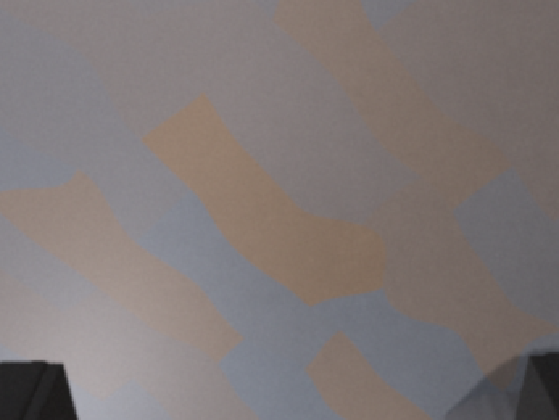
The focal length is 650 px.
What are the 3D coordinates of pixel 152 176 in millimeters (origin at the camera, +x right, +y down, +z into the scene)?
(-31, -8, 158)

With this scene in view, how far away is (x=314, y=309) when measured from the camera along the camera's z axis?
0.573ft

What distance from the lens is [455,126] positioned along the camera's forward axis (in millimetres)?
148

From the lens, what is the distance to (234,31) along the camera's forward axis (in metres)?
0.140

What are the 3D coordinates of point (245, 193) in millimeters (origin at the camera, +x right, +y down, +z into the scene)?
(-8, -4, 159)

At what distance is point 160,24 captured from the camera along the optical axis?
14.1 centimetres

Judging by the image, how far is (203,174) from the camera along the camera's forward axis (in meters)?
0.157

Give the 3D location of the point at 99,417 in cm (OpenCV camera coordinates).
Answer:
(-5.6, 6.4, 19.8)

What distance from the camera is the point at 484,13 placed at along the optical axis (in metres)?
0.136

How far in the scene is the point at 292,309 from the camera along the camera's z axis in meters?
0.175

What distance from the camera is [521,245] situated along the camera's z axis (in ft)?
0.532

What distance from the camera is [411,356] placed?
181 millimetres
